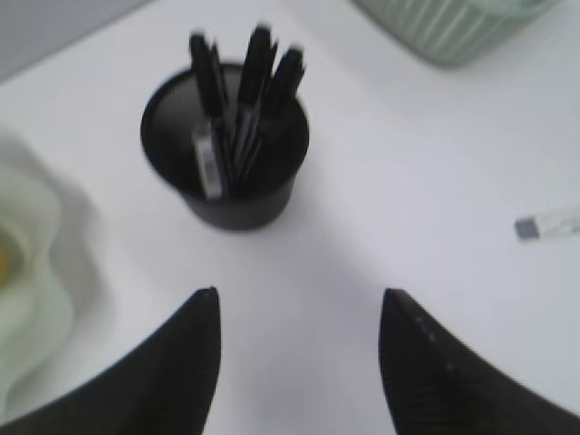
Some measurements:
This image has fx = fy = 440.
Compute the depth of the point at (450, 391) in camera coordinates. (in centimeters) 7.3 centimeters
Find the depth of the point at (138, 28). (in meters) 0.342 meters
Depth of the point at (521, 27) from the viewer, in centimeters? 29.4 centimeters
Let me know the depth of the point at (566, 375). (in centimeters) 30.3 centimeters
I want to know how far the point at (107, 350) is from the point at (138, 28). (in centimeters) 23.3 centimeters
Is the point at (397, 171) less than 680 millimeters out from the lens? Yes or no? yes
